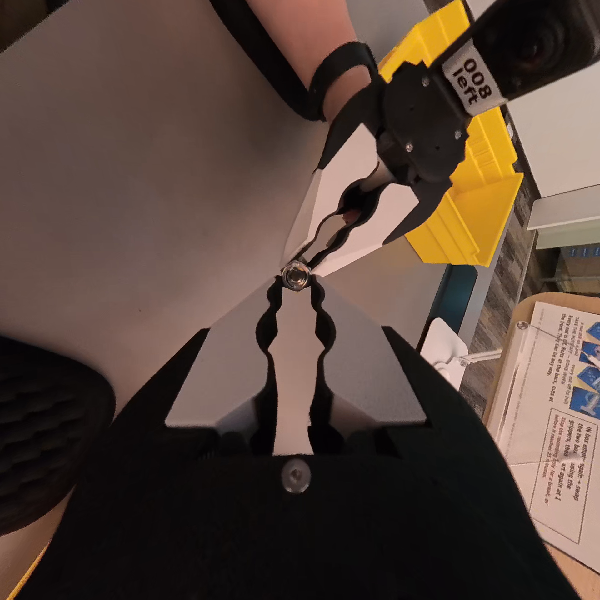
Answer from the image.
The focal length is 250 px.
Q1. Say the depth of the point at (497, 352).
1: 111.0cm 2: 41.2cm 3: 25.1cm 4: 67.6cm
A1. 2

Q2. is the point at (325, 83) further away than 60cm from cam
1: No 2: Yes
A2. 1

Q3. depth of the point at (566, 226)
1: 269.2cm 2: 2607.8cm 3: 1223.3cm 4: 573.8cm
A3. 1

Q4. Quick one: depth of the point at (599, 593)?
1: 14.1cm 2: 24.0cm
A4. 2

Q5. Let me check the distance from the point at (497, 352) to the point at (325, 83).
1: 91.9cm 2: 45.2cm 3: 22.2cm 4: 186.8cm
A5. 2

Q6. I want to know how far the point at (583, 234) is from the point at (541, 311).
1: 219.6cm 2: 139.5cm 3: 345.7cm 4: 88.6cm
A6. 3

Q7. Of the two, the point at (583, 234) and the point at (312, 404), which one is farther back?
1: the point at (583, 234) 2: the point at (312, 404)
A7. 1

